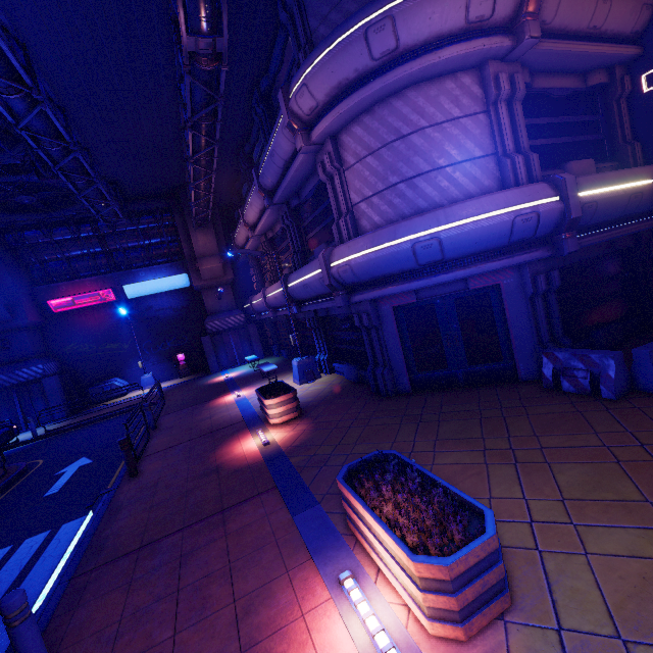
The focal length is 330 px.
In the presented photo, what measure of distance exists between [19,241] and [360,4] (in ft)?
75.7

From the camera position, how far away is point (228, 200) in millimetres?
26016

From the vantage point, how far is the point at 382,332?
970cm

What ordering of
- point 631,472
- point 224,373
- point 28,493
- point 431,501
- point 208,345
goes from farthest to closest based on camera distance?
point 208,345
point 224,373
point 28,493
point 631,472
point 431,501

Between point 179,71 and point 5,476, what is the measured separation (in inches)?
586

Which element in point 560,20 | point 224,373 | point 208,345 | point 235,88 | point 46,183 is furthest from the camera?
point 208,345

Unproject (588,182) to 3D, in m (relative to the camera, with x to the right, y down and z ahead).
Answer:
(6.15, -3.39, 7.67)

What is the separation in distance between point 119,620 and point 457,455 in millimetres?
5534

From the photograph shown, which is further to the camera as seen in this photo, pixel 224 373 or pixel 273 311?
pixel 224 373

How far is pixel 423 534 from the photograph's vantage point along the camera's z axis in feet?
10.8

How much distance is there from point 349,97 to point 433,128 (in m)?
2.14

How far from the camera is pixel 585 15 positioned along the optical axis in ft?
25.6

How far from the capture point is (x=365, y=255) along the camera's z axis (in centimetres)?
820

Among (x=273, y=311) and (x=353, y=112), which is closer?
(x=353, y=112)

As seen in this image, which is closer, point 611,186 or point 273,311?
point 611,186

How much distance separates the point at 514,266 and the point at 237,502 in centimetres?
823

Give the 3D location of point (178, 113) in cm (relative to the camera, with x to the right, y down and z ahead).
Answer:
(-649, -931, 1428)

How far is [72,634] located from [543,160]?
521 inches

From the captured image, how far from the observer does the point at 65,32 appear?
31.2 ft

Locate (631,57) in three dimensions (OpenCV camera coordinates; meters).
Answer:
(8.41, -7.42, 9.02)

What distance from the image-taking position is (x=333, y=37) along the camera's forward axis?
24.5ft

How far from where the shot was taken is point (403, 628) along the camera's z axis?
128 inches

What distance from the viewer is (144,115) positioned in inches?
546
